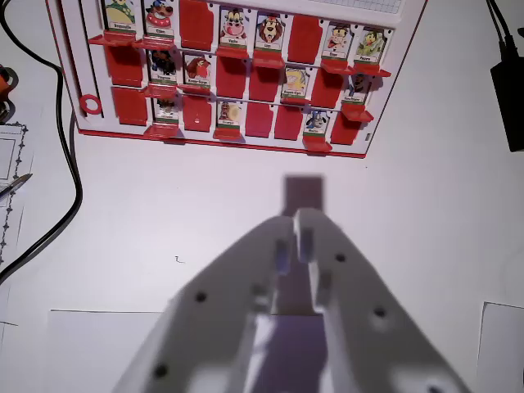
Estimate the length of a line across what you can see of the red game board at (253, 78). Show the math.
True size ≈ 30.6 cm
Endpoints: (66, 78), (394, 78)
Size in the image = 394 - 66 = 328 px
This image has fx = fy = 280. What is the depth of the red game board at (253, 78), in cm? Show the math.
Distance = focal length * true size / size in the image = 280 * 30.6 / 328 = 26.1 cm
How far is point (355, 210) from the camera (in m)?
0.325
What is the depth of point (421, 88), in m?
0.363
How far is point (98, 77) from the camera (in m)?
0.258
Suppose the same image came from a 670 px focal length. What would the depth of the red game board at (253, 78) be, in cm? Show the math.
Distance = focal length * true size / size in the image = 670 * 30.6 / 328 = 62.5 cm
